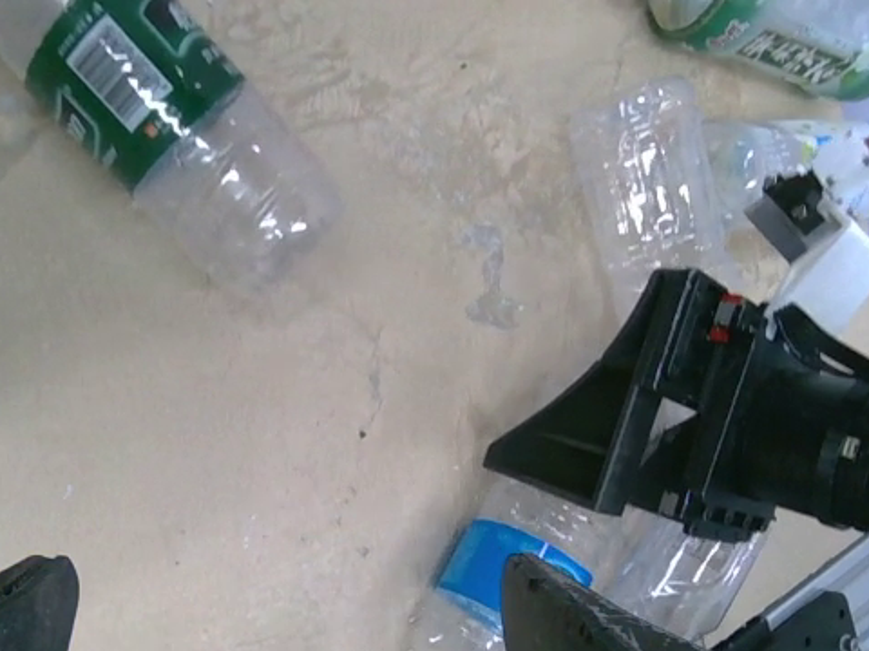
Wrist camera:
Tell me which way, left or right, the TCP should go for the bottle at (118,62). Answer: left
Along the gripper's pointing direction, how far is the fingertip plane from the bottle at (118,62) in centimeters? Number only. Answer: 19.4
